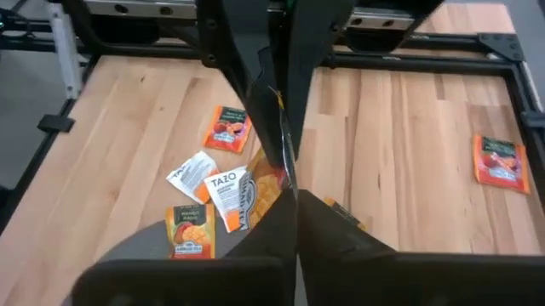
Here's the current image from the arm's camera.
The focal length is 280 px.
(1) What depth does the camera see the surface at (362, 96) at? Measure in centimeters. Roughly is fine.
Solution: 45 centimetres
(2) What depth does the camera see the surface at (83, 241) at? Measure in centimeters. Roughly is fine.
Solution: 37 centimetres
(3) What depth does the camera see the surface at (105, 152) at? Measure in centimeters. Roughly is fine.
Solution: 43 centimetres
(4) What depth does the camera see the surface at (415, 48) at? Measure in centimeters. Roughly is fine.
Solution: 48 centimetres
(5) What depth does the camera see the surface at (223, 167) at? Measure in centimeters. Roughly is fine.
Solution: 41 centimetres
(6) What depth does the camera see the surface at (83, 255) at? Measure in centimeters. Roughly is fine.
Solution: 36 centimetres
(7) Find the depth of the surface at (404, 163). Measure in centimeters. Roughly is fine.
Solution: 39 centimetres
